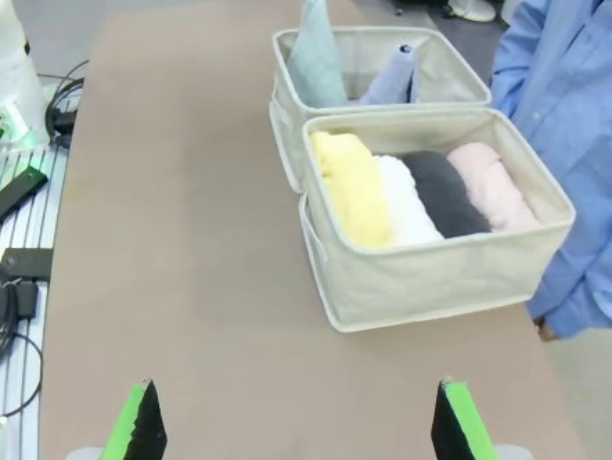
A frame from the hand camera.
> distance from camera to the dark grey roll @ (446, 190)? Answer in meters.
0.614
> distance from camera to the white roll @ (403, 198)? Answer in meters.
0.597
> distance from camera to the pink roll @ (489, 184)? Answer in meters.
0.621
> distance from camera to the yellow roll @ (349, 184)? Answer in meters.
0.570
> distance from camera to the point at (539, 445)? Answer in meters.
0.490
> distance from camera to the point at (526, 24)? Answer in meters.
0.812
